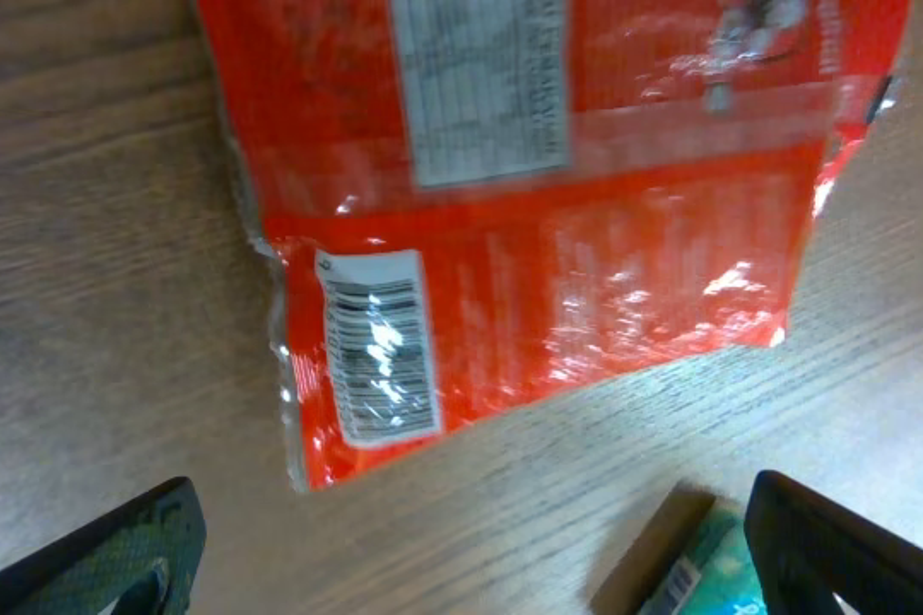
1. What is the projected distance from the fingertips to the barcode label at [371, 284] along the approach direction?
22 mm.
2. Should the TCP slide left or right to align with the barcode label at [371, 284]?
Left.
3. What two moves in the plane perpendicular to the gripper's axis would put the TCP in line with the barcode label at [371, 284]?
19 mm left, then 32 mm up.
